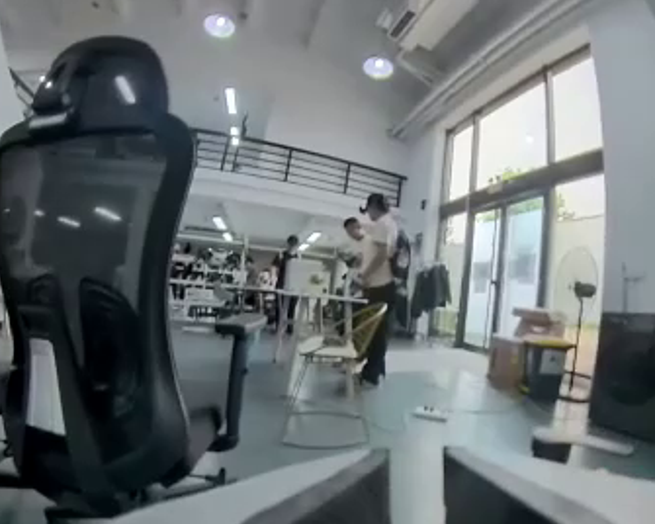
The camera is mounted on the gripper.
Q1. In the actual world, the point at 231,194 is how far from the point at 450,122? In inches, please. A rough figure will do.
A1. approximately 172 in

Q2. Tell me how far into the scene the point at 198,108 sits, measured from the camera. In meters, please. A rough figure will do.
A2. approximately 6.09 m

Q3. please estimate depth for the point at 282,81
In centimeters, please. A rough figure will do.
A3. approximately 601 cm

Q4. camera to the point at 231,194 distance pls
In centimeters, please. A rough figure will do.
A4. approximately 561 cm

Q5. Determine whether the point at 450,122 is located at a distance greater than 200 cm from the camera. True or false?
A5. true

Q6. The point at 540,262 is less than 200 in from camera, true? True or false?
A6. true

